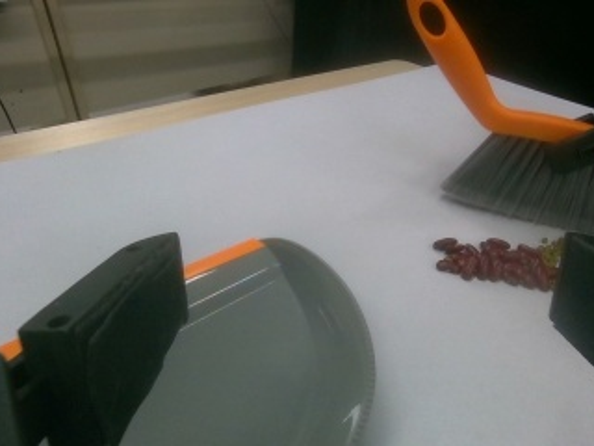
[request] Which is at less depth: the surface at (286, 372) or the surface at (258, 138)?
[reply] The surface at (286, 372)
[request] how much farther is the surface at (401, 207) compared to the surface at (125, 387)
Roughly is fine.
[reply] 24 centimeters
[request] Is the surface at (420, 240) further back in the scene than the surface at (348, 36)? (Y/N)
[reply] N
